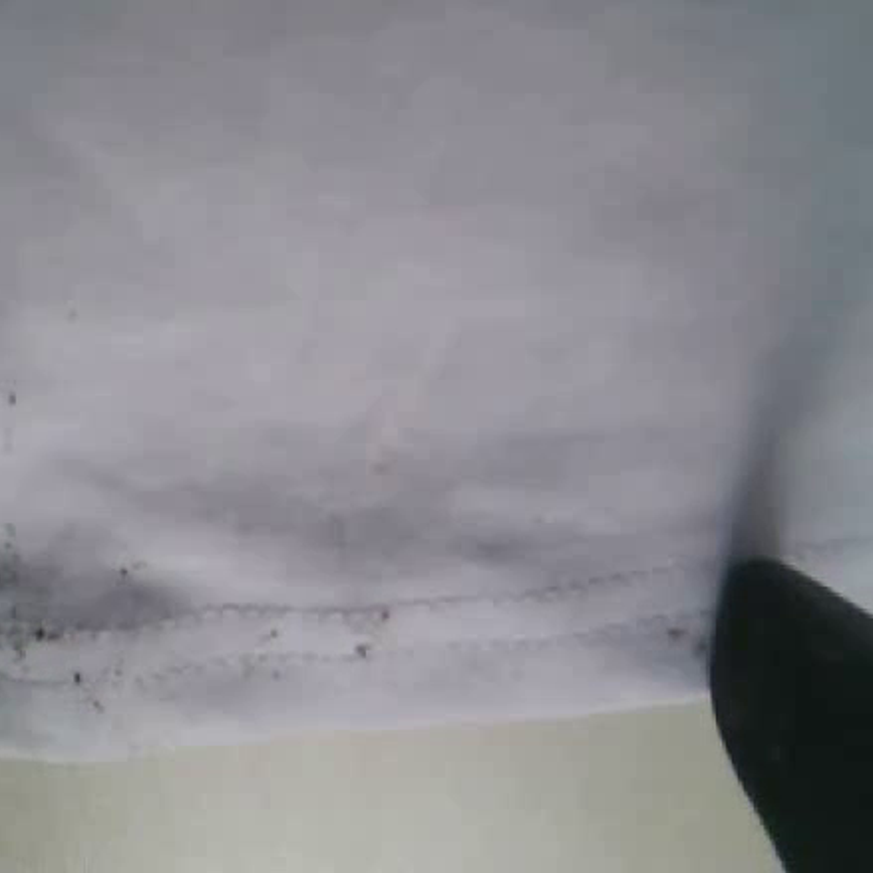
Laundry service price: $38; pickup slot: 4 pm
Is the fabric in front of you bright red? No, it's a pale greyish white.
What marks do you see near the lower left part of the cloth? There are small dark specks scattered over it.
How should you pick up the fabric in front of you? Pinch it gently near the edge and lift slowly so it doesn't snag or slip.
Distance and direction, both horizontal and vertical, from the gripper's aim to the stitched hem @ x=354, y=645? Jog 0.1 in to the right and 0.2 in down.
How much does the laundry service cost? The laundry service costs $38.
